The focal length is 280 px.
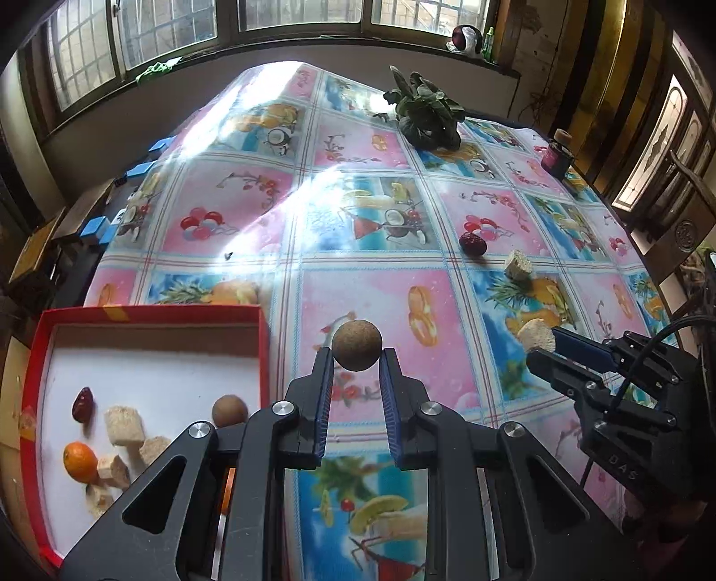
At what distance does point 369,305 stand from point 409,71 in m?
1.226

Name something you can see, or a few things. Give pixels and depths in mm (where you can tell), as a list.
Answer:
- round brown fruit [358, 345]: 114 mm
- red date [82, 404]
- red box [263, 357]: 167 mm

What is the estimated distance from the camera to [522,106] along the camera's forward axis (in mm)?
1029

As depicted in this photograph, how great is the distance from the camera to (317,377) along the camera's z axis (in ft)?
0.316

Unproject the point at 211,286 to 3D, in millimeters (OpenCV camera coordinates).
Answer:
(-126, -5, 220)

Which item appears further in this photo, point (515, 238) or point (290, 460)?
point (515, 238)

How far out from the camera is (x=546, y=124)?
103.6 cm

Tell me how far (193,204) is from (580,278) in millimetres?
452

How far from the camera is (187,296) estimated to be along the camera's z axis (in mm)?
212

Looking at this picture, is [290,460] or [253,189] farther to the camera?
[253,189]

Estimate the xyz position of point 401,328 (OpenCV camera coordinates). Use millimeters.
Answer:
(36, 28, 207)

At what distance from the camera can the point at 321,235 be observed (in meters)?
0.256

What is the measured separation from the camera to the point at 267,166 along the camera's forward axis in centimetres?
29.4

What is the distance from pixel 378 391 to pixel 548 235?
0.293 meters

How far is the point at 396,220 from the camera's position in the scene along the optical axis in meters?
0.272

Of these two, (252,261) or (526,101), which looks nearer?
(252,261)

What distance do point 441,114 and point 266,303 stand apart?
376mm

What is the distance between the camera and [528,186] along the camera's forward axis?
35.2cm
